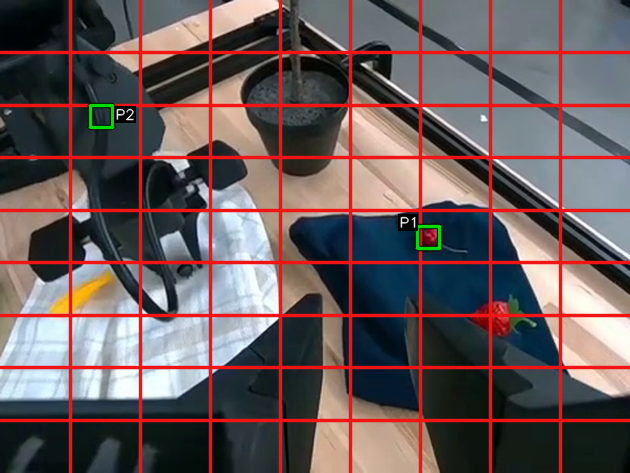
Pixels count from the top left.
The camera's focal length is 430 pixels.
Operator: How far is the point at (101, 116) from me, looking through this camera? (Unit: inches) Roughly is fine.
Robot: 9 inches
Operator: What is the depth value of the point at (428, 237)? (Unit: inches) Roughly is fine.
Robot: 18 inches
